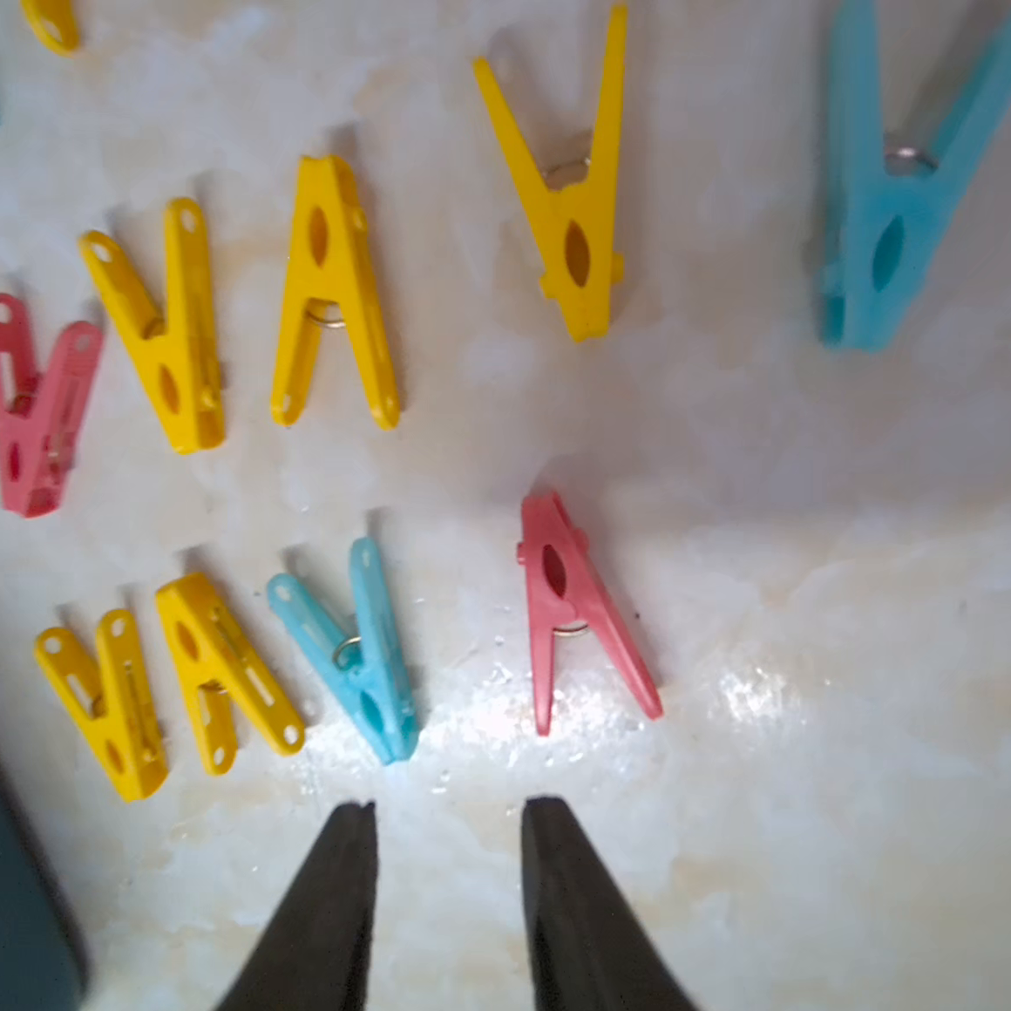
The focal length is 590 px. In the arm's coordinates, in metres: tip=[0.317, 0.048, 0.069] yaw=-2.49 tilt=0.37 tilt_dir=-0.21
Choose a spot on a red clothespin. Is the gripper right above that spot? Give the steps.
Red clothespin: at (573, 604)
Going straight down, the gripper lands at: (499, 677)
Offset right in the image ≈ 0.017 m
Offset up in the image ≈ 0.024 m
Image right, in the arm's axes = (cos(yaw), sin(yaw)) = (cos(-2.49), sin(-2.49)) = (-0.795, -0.606)
Image up, in the arm's axes = (-sin(yaw), cos(yaw)) = (0.606, -0.795)
Move = offset right × image right + offset up × image up = 0.017 × (-0.795, -0.606) + 0.024 × (0.606, -0.795) = (0.001, -0.029) m
Goal = tip + move = (0.317, 0.048) + (0.001, -0.029) = (0.318, 0.019) m
Distance to move = √(0.001² + (-0.029)²) = 0.029 m
Lined up (within 0.02 m)? 0.029 ≥ 0.02, so no
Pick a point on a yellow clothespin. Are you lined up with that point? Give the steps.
Yellow clothespin: at (573, 215)
Going straight down, the gripper lands at: (499, 677)
Offset right in the image ≈ 0.014 m
Offset up in the image ≈ 0.101 m
Image right, in the arm's axes = (cos(yaw), sin(yaw)) = (cos(-2.49), sin(-2.49)) = (-0.795, -0.606)
Image up, in the arm's axes = (-sin(yaw), cos(yaw)) = (0.606, -0.795)
Move = offset right × image right + offset up × image up = 0.014 × (-0.795, -0.606) + 0.101 × (0.606, -0.795) = (0.050, -0.089) m
Goal = tip + move = (0.317, 0.048) + (0.050, -0.089) = (0.367, -0.041) m
Distance to move = √(0.050² + (-0.089)²) = 0.102 m
Lined up (within 0.02 m)? 0.102 ≥ 0.02, so no
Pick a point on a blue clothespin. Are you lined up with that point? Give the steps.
Blue clothespin: at (886, 212)
Going straight down, the gripper lands at: (499, 677)
Offset right in the image ≈ 0.069 m
Offset up in the image ≈ 0.098 m
Image right, in the arm's axes = (cos(yaw), sin(yaw)) = (cos(-2.49), sin(-2.49)) = (-0.795, -0.606)
Image up, in the arm's axes = (-sin(yaw), cos(yaw)) = (0.606, -0.795)
Move = offset right × image right + offset up × image up = 0.069 × (-0.795, -0.606) + 0.098 × (0.606, -0.795) = (0.005, -0.120) m
Goal = tip + move = (0.317, 0.048) + (0.005, -0.120) = (0.322, -0.072) m
Distance to move = √(0.005² + (-0.120)²) = 0.120 m
Lined up (within 0.02 m)? 0.120 ≥ 0.02, so no
